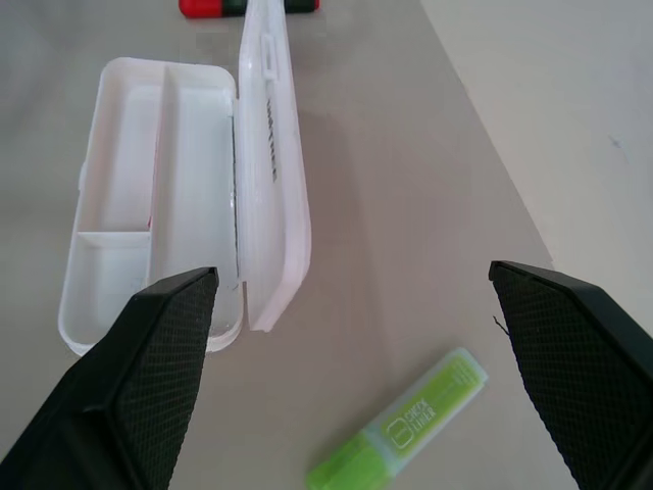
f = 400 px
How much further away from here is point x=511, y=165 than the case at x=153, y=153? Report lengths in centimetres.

7.5 cm.

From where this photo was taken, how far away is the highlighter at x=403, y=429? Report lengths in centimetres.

21.1 cm.

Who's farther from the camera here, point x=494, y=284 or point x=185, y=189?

Point x=185, y=189.

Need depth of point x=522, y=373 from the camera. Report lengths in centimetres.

8.7 cm.

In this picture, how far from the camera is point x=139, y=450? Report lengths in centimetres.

6.0 cm.

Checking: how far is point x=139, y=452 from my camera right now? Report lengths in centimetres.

6.0 cm.

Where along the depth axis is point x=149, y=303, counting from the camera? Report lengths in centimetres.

7.3 cm.

